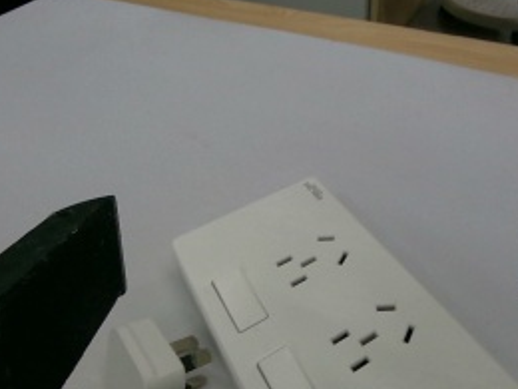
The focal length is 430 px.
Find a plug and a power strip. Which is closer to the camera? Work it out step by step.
Plug: at (146, 366), depth ~ 15.4 cm
Power strip: at (341, 310), depth ~ 17.7 cm
Compare the depths: 15.4 < 17.7
Closer to the camera: plug
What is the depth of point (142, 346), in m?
0.16
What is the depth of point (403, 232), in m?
0.23
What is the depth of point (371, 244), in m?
0.20
